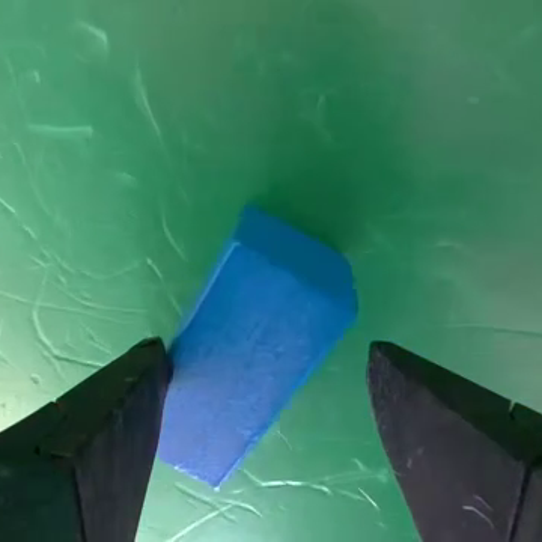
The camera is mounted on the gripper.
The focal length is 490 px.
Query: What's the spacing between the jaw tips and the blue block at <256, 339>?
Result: 1.3 centimetres.
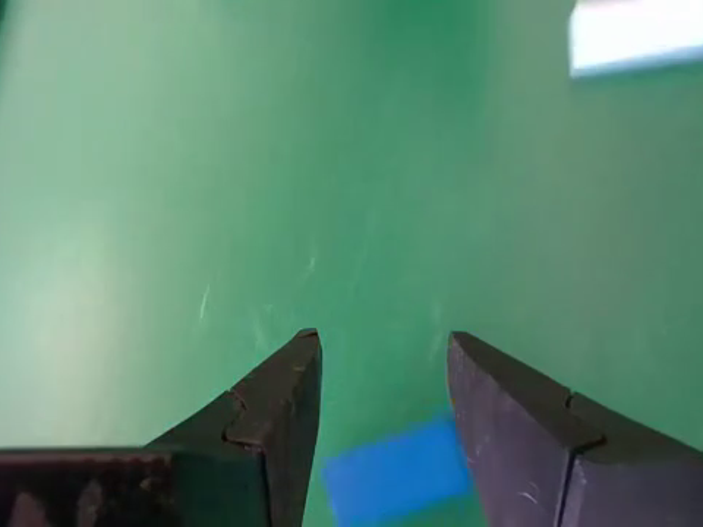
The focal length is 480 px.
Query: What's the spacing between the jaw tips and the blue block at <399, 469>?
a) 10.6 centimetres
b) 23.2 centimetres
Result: a
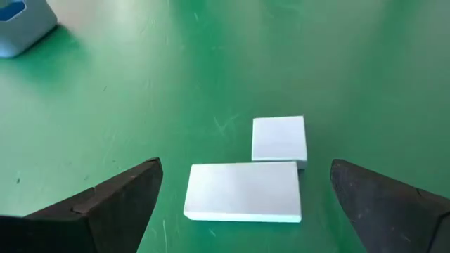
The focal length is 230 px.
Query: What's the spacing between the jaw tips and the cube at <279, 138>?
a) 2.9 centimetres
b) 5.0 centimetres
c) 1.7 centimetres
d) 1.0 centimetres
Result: a
